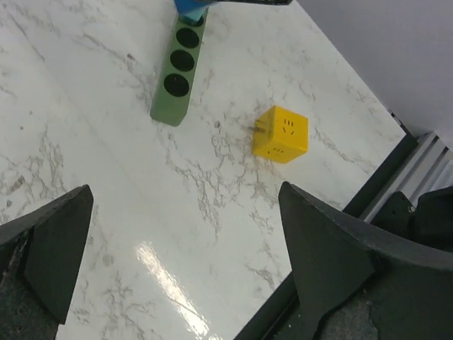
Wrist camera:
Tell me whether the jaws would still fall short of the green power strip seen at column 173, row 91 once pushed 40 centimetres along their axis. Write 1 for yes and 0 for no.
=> 0
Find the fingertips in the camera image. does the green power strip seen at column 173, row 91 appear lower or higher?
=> higher
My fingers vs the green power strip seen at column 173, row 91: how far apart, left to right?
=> left by 1.9 centimetres
